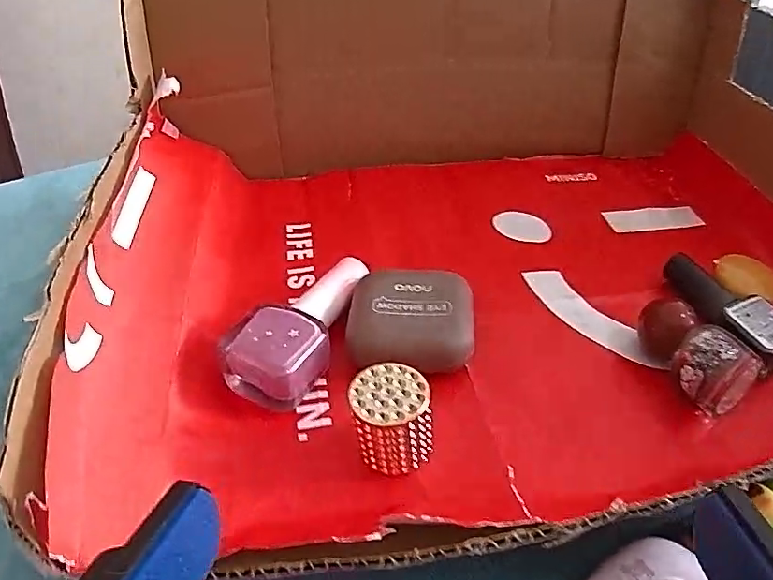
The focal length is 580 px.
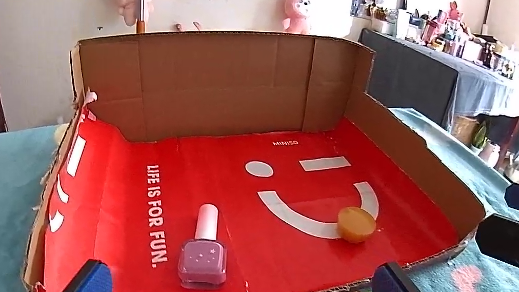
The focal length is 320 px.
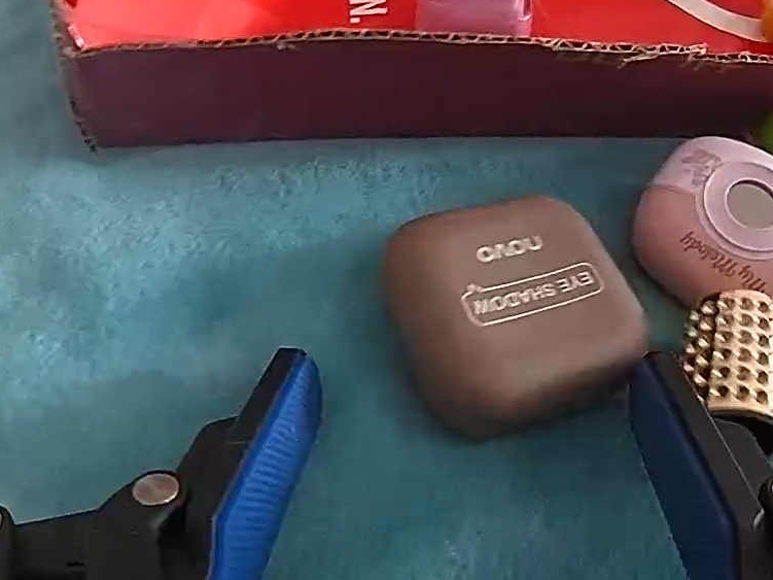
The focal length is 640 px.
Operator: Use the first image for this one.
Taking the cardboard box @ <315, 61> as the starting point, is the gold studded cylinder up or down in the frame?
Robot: down
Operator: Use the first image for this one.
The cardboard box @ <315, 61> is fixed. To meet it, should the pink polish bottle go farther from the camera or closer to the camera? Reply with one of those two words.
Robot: farther
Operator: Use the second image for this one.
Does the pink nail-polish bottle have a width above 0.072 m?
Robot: no
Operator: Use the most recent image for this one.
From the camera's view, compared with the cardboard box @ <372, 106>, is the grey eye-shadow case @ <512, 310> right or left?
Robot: right
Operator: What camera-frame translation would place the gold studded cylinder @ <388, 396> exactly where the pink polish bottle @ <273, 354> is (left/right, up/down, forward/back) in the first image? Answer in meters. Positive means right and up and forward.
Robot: (-0.044, 0.012, 0.022)
